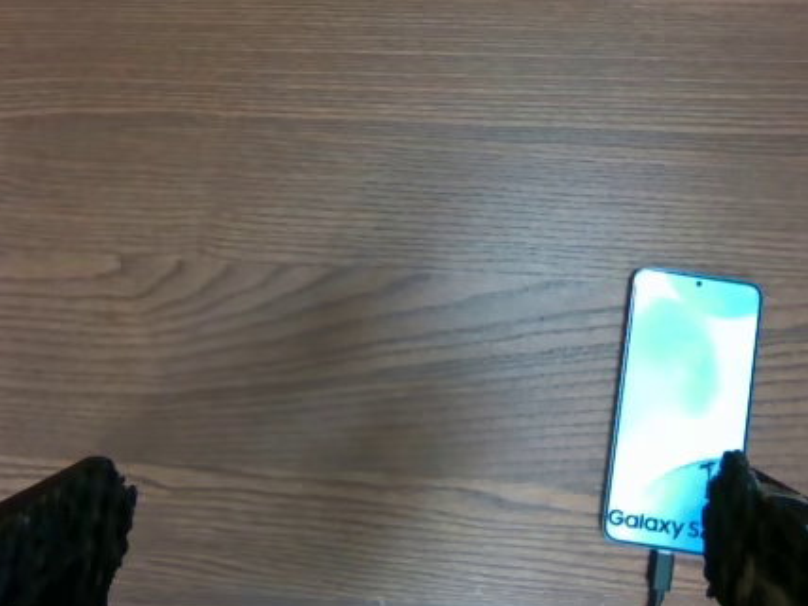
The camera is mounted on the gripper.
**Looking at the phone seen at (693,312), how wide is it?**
7.6 cm

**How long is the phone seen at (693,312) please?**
15.6 cm

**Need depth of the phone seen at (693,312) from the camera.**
35.5 cm

